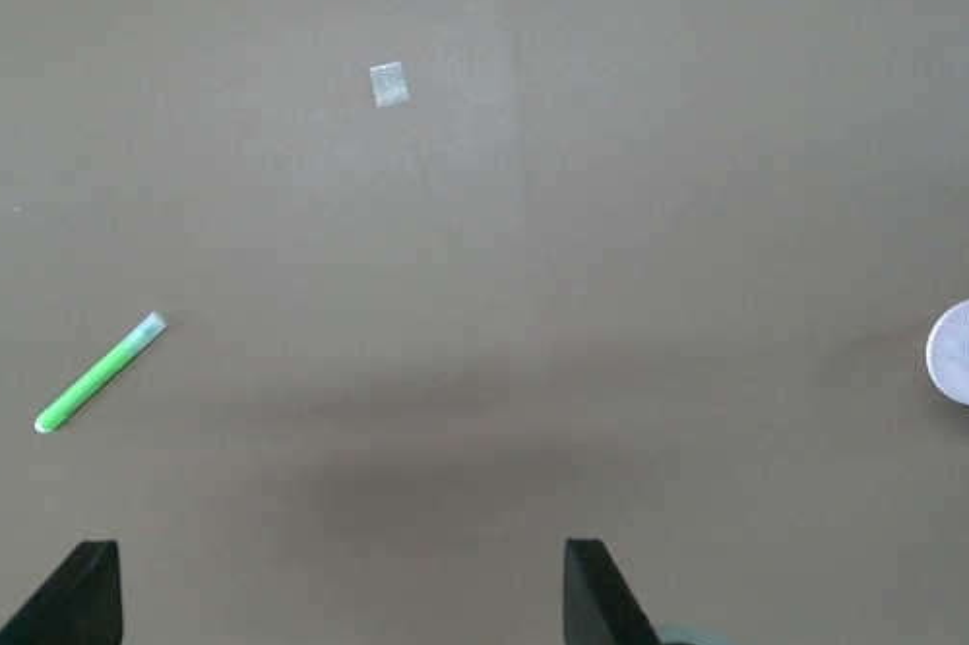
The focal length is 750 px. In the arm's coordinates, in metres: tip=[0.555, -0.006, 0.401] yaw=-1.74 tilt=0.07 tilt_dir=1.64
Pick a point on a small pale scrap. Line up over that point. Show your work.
Small pale scrap: at (388, 78)
Where the gripper would land: (413, 297)
Gap right in the image ≈ -0.016 m
Gap up in the image ≈ 0.165 m
Image right, in the arm's axes = (cos(yaw), sin(yaw)) = (cos(-1.74), sin(-1.74)) = (-0.168, -0.986)
Image up, in the arm's axes = (-sin(yaw), cos(yaw)) = (0.986, -0.168)
Move = gap right * image right + gap up * image up = -0.016 * (-0.168, -0.986) + 0.165 * (0.986, -0.168) = (0.165, -0.012) m
New position = tip + move = (0.555, -0.006) + (0.165, -0.012) = (0.720, -0.018) m
Distance to move = sqrt(0.165^2 + (-0.012)^2) = 0.165 m
Lined up already (within 0.02 m)? 0.165 >= 0.02, so no
